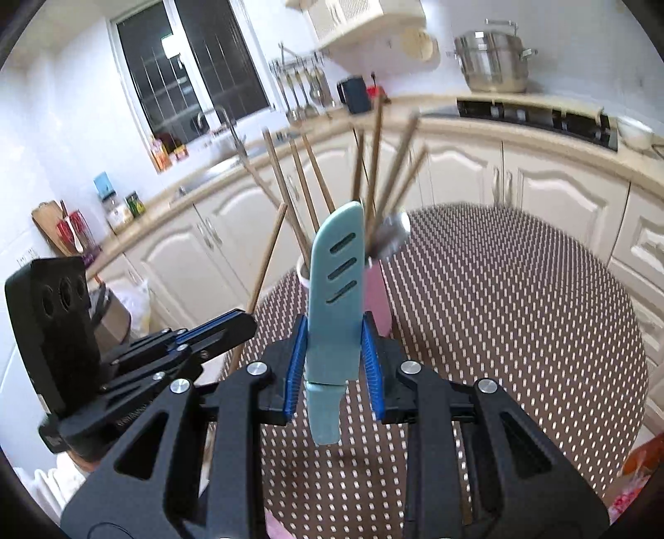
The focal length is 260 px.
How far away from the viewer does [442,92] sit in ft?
3.762

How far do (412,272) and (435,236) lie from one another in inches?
3.58

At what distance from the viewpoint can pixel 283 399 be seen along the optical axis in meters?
0.063

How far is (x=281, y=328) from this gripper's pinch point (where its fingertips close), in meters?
0.231

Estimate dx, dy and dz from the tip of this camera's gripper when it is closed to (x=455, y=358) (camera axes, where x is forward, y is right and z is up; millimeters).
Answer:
(100, 126, -70)

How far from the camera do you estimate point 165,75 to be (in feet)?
3.541

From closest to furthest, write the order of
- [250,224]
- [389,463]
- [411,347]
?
[389,463], [411,347], [250,224]

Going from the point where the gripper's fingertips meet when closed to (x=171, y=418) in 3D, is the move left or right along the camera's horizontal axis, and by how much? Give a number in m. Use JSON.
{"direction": "left", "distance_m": 0.044}

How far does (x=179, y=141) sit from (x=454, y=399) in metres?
1.840

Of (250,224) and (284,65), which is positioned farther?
(284,65)

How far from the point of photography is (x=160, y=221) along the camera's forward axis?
927 mm

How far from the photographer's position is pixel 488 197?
2.322ft

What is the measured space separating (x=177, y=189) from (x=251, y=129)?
61.4 centimetres

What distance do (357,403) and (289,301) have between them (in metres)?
0.195

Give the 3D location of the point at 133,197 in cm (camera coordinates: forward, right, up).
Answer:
(117.8, -122.2, 35.6)

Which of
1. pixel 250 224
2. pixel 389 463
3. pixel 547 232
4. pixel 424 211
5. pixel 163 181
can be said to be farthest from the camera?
pixel 163 181

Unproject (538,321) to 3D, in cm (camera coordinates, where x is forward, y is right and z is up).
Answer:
(21.6, 23.3, -7.4)

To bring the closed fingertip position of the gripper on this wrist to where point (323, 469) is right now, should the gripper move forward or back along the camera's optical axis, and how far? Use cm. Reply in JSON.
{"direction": "forward", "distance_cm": 4.8}

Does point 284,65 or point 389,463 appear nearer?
point 389,463

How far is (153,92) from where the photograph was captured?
109.5cm

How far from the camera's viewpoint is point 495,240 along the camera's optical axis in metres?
0.340

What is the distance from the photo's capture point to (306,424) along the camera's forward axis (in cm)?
21.9

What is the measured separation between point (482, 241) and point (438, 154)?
589mm

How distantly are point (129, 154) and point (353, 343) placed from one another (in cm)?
175.1

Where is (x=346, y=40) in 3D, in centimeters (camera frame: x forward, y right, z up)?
(124.0, 8.6, 141.9)

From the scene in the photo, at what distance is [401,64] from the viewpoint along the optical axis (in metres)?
1.237

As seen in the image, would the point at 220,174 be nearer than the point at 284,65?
Yes
